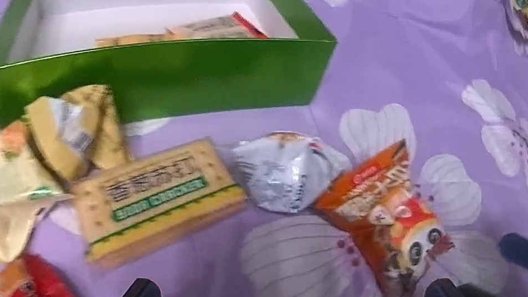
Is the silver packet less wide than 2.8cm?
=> No
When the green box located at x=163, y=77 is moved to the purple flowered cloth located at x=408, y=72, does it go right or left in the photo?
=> Right
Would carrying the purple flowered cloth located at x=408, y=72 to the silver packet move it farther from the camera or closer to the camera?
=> Closer
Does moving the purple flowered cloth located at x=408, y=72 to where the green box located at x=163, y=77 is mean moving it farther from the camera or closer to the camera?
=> Closer
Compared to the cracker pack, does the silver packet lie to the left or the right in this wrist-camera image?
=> Right
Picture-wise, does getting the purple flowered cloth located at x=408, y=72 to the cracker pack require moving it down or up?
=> Down
